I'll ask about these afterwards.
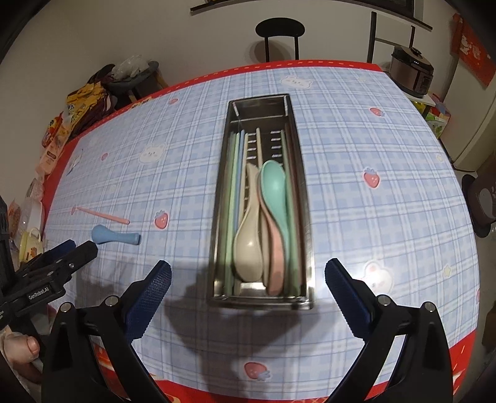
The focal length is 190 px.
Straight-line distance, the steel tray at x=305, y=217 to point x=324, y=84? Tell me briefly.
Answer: It's about 315 mm.
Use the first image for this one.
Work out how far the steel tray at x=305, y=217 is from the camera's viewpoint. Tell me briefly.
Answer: Approximately 174 mm.
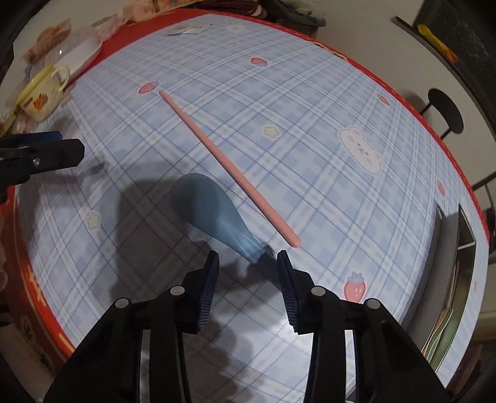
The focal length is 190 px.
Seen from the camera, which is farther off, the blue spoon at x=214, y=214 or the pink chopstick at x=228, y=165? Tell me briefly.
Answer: The pink chopstick is the farther one.
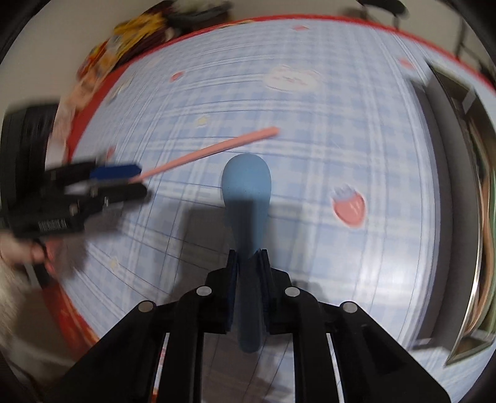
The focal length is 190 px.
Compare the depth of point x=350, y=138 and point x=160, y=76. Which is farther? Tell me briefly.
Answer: Point x=160, y=76, by depth.
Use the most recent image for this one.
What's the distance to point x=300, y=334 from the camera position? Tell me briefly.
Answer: About 52 mm.
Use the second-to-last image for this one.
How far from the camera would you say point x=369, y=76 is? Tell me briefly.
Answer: I'd say 255 mm.
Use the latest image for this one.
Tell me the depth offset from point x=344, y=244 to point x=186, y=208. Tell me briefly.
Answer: About 44 mm further away.
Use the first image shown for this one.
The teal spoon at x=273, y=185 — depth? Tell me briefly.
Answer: 213 mm or so.
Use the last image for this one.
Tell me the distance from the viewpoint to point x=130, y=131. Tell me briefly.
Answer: 230 mm.
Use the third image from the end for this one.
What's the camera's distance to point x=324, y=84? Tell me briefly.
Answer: Looks like 312 mm.
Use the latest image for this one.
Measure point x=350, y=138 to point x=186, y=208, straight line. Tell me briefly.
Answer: Somewhere around 152 mm.
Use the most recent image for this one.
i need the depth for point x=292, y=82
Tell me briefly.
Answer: Around 169 mm.
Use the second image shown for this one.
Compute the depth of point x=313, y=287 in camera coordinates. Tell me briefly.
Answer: Somewhere near 78 mm.
